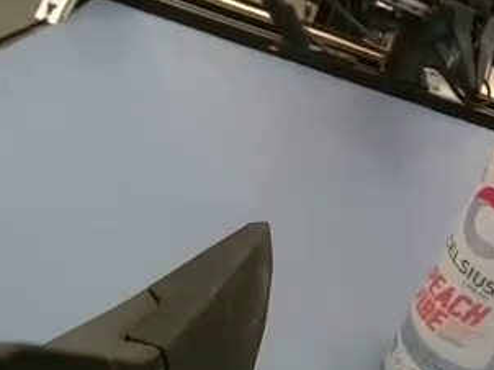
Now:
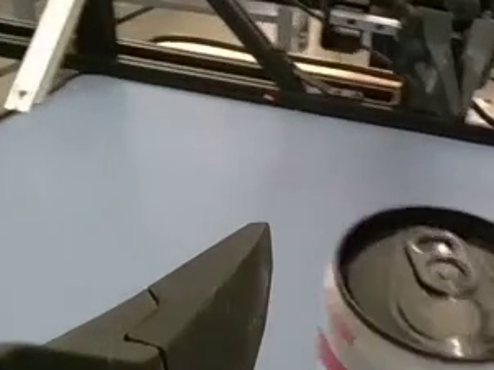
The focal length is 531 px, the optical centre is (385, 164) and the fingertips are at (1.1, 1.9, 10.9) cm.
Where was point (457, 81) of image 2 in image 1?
[474, 61]
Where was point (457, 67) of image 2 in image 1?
[474, 51]
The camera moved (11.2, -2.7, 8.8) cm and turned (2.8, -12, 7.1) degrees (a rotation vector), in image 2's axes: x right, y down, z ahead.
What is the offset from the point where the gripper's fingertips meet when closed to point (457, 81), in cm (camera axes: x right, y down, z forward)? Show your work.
Same point in image 1: (474, 61)
Lens distortion: small
Without the rotation = (474, 61) rotated by (-2.8, 12, -7.1) degrees = (580, 65)
Disparity in x = 580 - 457 = 123 px
Pixels from centre = 580 - 385 = 195 px
Depth = (focal length * move right - pixels from centre * move ahead) / disparity = (531 * 11.2 - 195 * 8.8) / 123 = (5947.2 - 1716) / 123 = 4231.2 / 123 = 34.4 cm
Right of the camera = (x - centre x) * depth / focal length = (457 - 385) * 34.4 / 531 = 4.7 cm
Down from the camera = (y - centre y) * depth / focal length = (81 - 164) * 34.4 / 531 = -5.4 cm
Offset = (right, down, depth) - fingertips = (4.7, -5.4, 34.4) - (1.1, 1.9, 10.9) = (3.6, -7.3, 23.5) cm
Would the fingertips close on that exact spot? no
